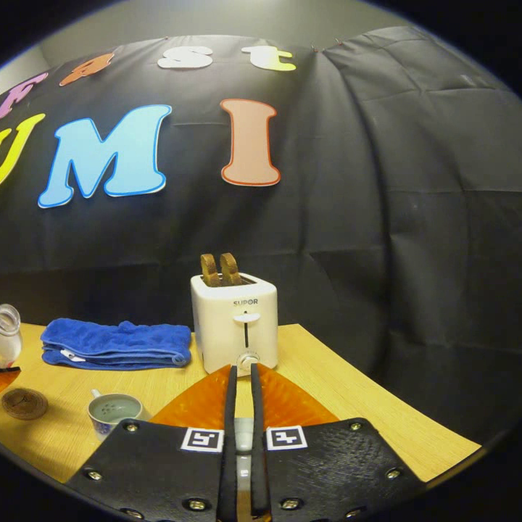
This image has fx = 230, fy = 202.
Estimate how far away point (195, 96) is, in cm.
49.1
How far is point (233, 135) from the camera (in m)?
0.525
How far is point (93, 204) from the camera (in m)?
0.450
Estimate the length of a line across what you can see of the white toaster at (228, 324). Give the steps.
Real size: about 12.3 cm
Edge pixels: (194, 326), (277, 322)
Size in the image = sqrt((277 - 194)^2 + (326 - 322)^2) = 83 px
